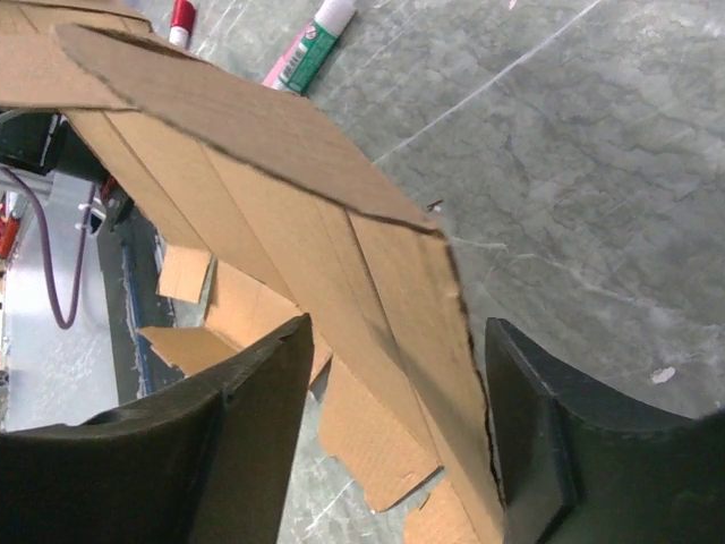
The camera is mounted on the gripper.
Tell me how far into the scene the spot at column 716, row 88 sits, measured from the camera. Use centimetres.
16.0

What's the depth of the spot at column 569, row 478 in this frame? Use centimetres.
6.5

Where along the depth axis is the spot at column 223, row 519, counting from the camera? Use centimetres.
8.4

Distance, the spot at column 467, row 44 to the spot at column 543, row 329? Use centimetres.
15.6

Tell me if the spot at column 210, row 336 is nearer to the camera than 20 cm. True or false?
False

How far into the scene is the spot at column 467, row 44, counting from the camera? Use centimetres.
25.3

